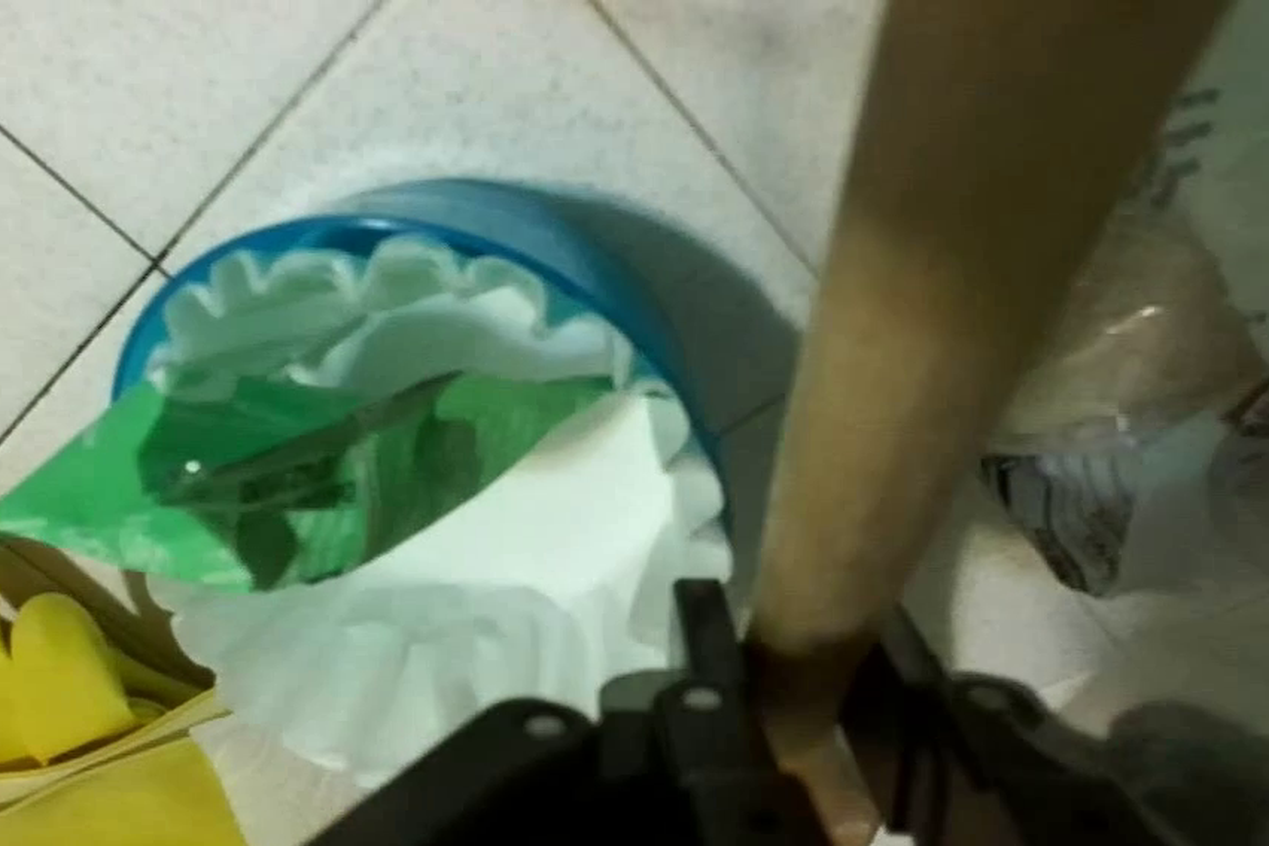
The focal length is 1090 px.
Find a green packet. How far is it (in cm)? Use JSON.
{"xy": [249, 481], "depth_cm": 14.8}
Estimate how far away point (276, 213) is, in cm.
22.6
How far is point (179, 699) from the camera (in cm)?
30.5
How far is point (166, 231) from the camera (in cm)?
23.2
